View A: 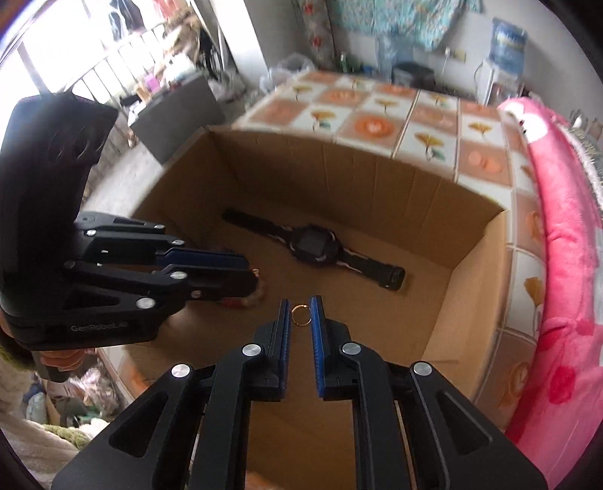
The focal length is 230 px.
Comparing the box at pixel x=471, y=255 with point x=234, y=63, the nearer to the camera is the box at pixel x=471, y=255.
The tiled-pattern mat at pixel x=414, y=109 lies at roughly 36 centimetres from the camera.
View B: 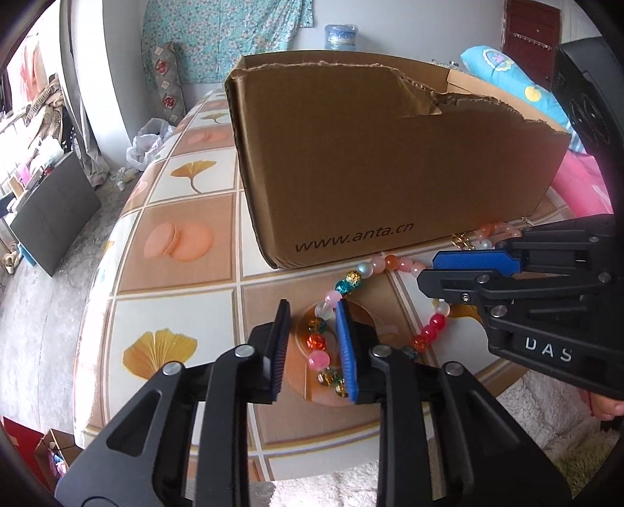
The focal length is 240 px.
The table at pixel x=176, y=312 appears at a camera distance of 14 centimetres.
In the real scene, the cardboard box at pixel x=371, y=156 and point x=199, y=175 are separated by 21 centimetres, point to point.
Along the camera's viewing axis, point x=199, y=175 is 24 centimetres out.
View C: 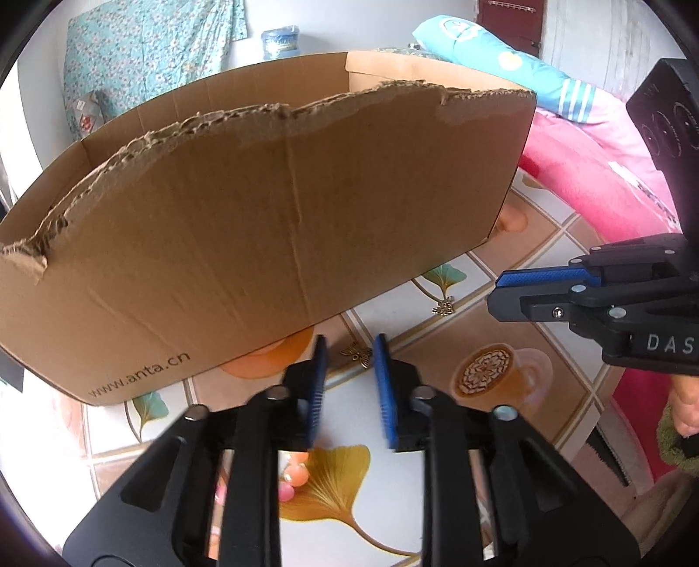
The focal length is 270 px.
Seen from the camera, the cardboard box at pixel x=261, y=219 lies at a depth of 8 centimetres.
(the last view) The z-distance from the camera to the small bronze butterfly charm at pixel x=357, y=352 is 13 centimetres.
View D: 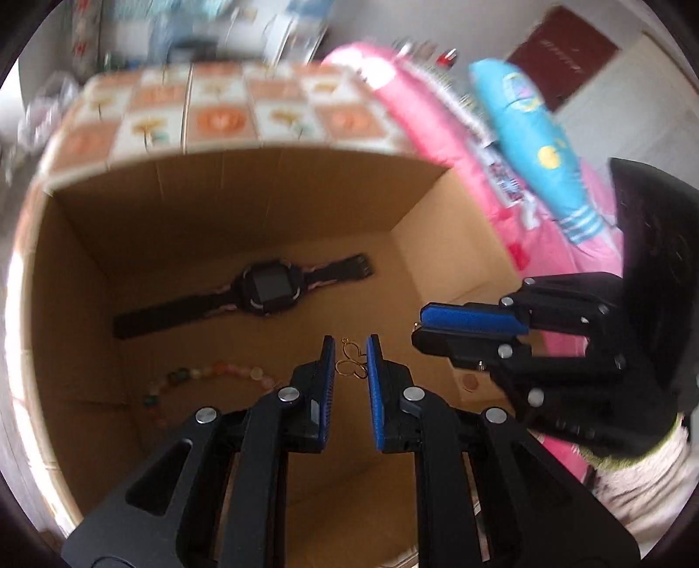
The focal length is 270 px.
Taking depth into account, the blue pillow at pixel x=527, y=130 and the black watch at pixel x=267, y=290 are 66 centimetres apart.
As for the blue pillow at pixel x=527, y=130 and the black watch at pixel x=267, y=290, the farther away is the blue pillow.
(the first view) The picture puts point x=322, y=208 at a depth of 25 centimetres.
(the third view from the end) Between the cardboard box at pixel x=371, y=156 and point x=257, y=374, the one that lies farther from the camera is the cardboard box at pixel x=371, y=156.
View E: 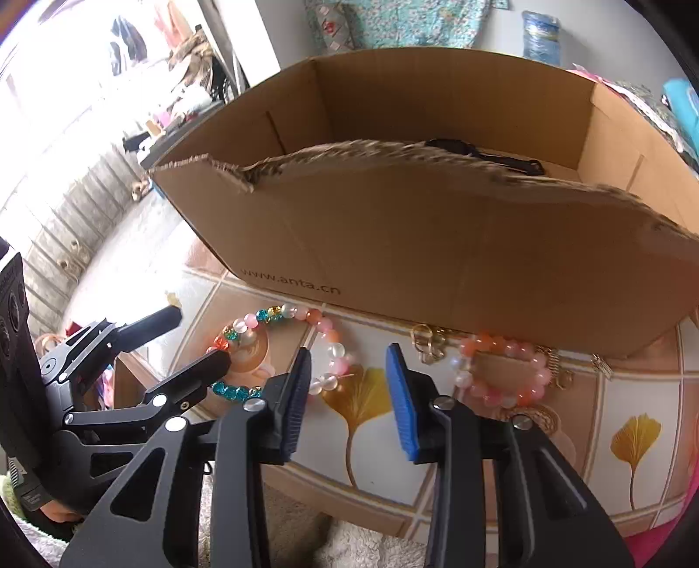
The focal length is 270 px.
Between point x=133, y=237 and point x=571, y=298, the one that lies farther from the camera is point x=133, y=237.
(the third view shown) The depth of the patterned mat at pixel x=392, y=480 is 9 centimetres.
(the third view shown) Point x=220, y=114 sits 5 centimetres from the camera.
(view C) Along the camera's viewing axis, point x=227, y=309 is 10 centimetres out.
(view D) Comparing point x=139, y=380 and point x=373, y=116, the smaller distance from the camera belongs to point x=139, y=380.
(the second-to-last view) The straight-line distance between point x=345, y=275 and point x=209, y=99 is 32 centimetres.
